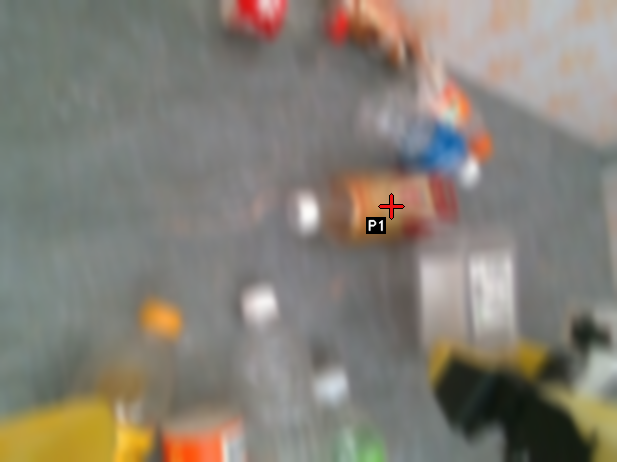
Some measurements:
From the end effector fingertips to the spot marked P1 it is thirty-two centimetres.
